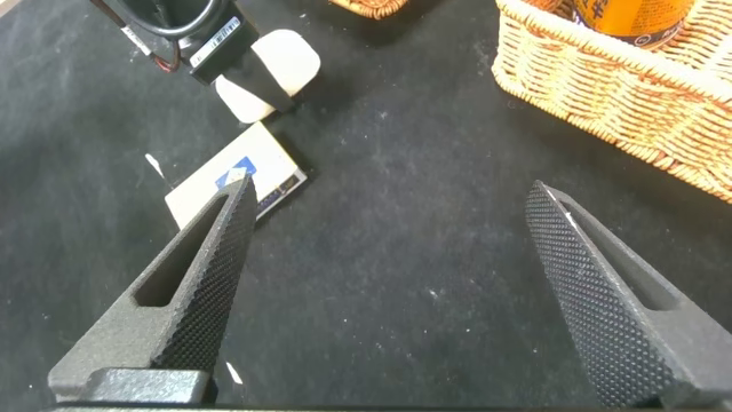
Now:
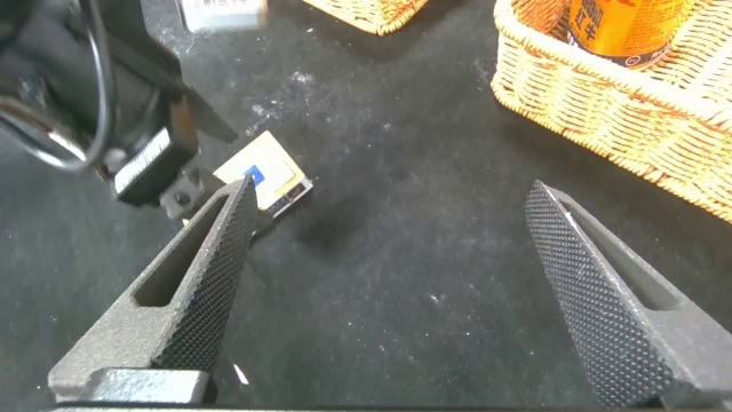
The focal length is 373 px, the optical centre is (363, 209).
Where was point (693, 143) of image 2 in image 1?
[708, 127]
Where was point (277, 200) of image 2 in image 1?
[270, 193]
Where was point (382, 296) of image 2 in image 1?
[379, 292]
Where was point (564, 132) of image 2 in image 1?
[569, 117]
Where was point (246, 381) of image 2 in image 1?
[239, 380]
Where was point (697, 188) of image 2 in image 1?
[711, 175]
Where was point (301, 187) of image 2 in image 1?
[294, 179]
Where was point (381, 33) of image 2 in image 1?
[377, 17]
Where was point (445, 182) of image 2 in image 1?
[444, 172]
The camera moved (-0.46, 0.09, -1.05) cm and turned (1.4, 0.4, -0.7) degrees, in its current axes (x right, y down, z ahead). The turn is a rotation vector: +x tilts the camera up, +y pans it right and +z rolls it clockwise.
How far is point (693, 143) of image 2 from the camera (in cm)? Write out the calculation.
In image 1: (708, 127)
Lens distortion: small
Without the rotation = (708, 127) rotated by (-1.4, -0.4, 0.7) degrees = (702, 141)
Parallax in x = 702 - 693 = 9 px, too small to triangulate
Depth by eye ~ 18.9 cm
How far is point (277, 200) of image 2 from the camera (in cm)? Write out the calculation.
In image 1: (270, 193)
Lens distortion: small
Without the rotation = (270, 193) rotated by (-1.4, -0.4, 0.7) degrees = (267, 201)
Parallax in x = 267 - 277 = -10 px
Pixels from centre = 267 - 363 = -96 px
Depth = (focal length * move right - pixels from centre * move ahead) / parallax = (373 * (-0.46) - (-96) * (-1.05)) / (-10) = (-171.58 - 100.8) / (-10) = -272.38 / (-10) = 27.2 cm
